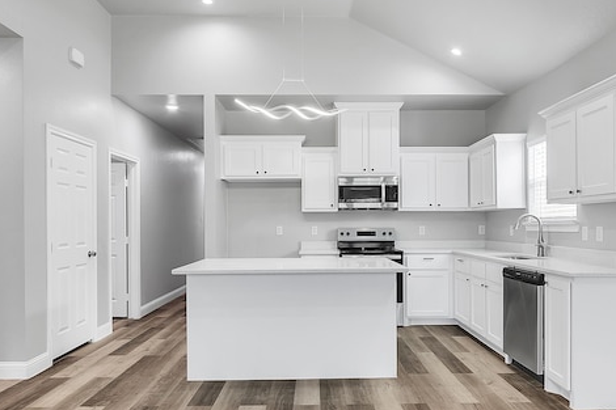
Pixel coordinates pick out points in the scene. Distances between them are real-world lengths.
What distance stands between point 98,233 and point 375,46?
3777 mm

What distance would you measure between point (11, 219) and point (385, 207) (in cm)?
390

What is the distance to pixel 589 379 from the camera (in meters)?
2.98

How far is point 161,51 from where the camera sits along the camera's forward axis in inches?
216

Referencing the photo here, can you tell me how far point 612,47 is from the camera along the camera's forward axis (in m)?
3.64

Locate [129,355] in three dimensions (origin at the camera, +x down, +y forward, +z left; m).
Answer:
(1.45, 4.40, 1.72)

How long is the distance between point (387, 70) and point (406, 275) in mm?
2450

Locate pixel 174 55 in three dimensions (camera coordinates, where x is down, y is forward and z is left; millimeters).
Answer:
(-1713, 5499, 1532)

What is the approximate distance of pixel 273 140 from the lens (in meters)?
5.80

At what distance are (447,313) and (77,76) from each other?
480 centimetres

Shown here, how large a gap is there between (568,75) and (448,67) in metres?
1.51

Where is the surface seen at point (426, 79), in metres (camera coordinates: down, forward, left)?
(-1.47, 5.53, -1.40)

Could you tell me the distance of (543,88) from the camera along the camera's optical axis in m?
4.72

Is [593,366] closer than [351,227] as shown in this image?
Yes

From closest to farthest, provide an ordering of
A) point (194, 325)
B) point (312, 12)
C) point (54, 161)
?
point (194, 325) → point (54, 161) → point (312, 12)

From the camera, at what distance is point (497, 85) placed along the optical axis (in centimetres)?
539

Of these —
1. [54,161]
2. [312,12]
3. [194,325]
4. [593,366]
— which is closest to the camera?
[593,366]

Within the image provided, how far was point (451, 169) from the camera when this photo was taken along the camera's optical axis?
588cm

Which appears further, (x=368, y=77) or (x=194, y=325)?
(x=368, y=77)

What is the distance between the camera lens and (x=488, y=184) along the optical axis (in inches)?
206

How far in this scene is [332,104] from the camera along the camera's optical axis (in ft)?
19.6

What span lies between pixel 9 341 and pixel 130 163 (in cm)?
284

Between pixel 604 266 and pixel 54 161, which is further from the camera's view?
pixel 54 161
